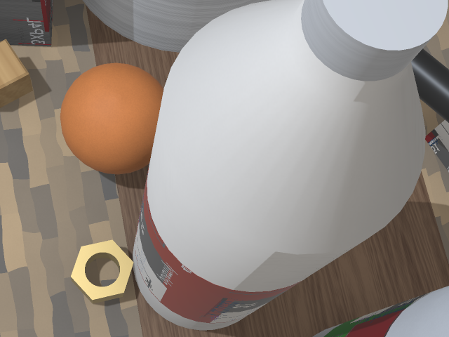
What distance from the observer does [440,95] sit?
0.39 m

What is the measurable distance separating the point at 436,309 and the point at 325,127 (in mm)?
109

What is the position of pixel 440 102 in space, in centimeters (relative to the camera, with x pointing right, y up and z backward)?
(11.5, 3.5, -38.7)

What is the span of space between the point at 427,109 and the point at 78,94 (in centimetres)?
24.7

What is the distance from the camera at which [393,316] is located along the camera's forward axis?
0.31 m

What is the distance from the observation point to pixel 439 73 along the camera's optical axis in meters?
0.39

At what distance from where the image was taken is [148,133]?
0.41 metres

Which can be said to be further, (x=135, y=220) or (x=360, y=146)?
(x=135, y=220)

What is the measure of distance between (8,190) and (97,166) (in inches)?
2.57

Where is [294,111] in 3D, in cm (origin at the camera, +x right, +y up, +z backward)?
(1.8, 1.5, -18.8)

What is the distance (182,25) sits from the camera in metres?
0.46

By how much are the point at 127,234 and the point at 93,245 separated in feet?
0.09

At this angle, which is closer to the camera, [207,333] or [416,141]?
[416,141]

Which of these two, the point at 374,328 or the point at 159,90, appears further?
the point at 159,90

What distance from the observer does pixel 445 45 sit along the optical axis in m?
0.53

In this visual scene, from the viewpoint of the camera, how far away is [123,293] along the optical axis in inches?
16.93

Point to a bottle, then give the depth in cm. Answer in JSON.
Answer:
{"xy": [278, 151], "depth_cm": 19.7}

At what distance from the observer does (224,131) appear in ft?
0.67

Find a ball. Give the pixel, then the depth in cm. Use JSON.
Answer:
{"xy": [112, 117], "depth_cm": 40.5}
